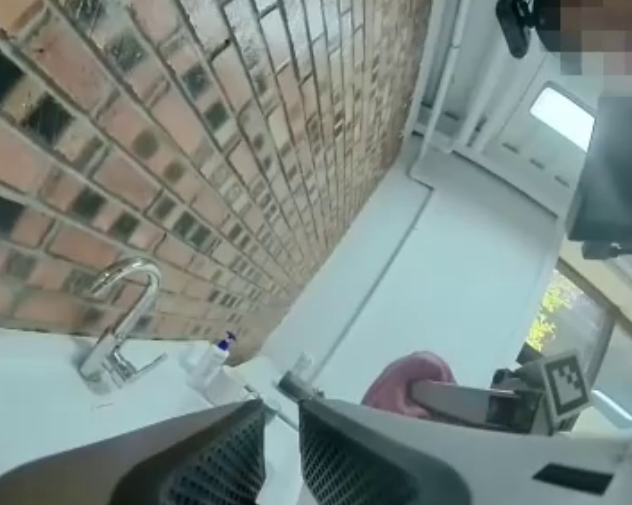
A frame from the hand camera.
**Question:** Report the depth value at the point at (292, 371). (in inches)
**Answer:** Approximately 56.1 inches.

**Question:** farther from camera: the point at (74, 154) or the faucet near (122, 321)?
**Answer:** The faucet near (122, 321).

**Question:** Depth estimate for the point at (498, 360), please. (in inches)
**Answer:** Approximately 62.5 inches.

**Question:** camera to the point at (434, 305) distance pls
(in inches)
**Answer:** Approximately 67.1 inches.

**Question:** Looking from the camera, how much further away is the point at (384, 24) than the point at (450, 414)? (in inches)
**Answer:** Approximately 19.1 inches.

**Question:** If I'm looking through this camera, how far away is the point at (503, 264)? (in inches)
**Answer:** Approximately 69.3 inches.

